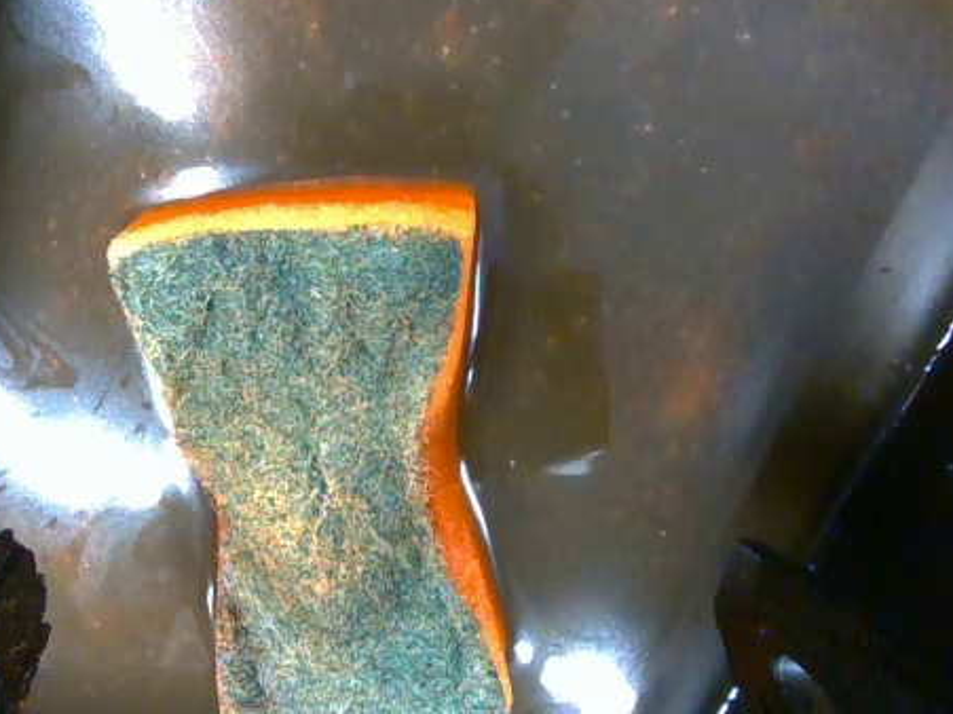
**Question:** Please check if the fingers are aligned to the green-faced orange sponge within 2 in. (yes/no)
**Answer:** Yes.

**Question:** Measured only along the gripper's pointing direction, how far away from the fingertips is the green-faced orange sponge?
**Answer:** 0.8 in ahead.

